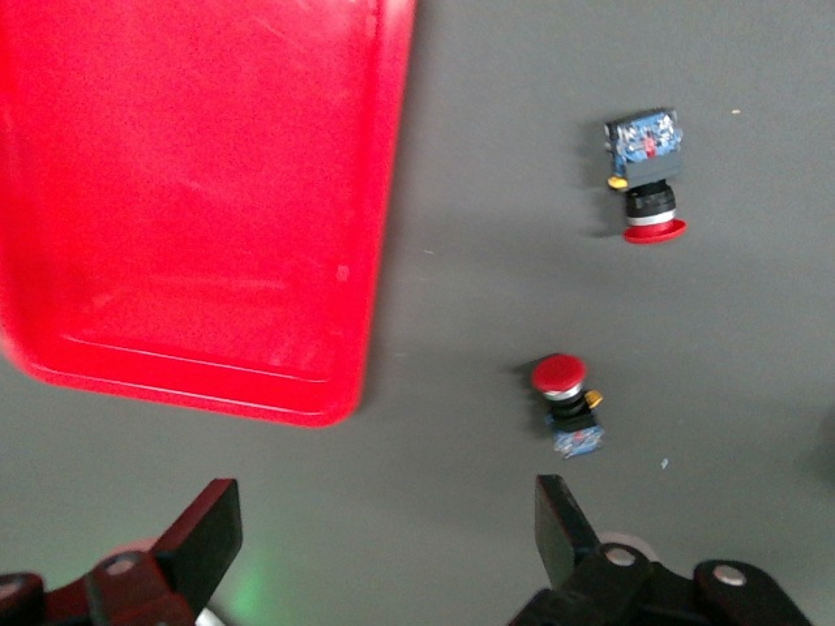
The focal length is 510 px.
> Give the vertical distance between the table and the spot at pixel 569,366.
0.016 m.
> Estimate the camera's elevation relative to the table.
0.340 m.
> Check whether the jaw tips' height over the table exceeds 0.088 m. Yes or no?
Yes.
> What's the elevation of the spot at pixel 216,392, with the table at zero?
0.019 m.
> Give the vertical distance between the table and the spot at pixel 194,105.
0.000 m.
